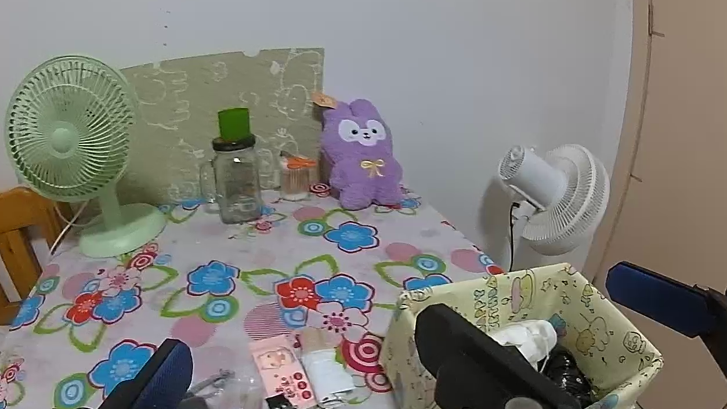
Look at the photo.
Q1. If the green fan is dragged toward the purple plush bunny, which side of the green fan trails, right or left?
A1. left

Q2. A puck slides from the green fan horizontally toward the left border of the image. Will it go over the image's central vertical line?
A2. no

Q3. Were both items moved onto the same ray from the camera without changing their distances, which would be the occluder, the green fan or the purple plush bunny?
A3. the green fan

